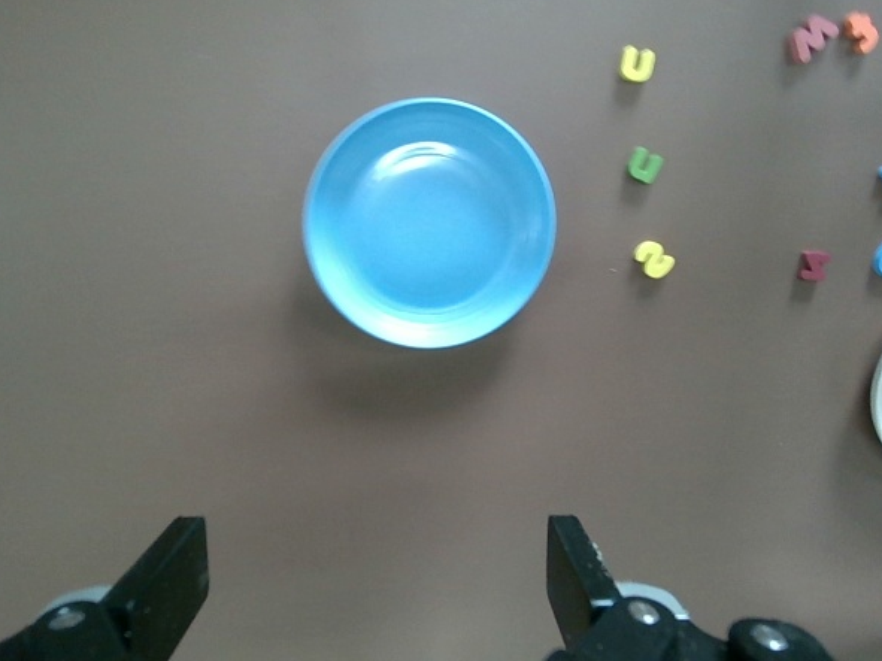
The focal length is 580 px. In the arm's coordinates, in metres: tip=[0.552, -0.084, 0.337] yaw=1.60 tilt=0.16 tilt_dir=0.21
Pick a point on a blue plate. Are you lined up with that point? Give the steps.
Blue plate: pixel (427, 224)
Where the gripper would land: (390, 287)
Offset right in the image ≈ 0.032 m
Offset up in the image ≈ 0.052 m
Image right, in the arm's axes = (cos(yaw), sin(yaw)) = (cos(1.60), sin(1.60)) = (-0.029, 1.000)
Image up, in the arm's axes = (-sin(yaw), cos(yaw)) = (-1.000, -0.029)
Move = offset right × image right + offset up × image up = 0.032 × (-0.029, 1.000) + 0.052 × (-1.000, -0.029) = (-0.053, 0.030) m
Target = tip + move = (0.552, -0.084) + (-0.053, 0.030) = (0.499, -0.054) m
Length of the move = √((-0.053)² + 0.030²) = 0.061 m
Lined up (within 0.02 m)? 0.061 ≥ 0.02, so no
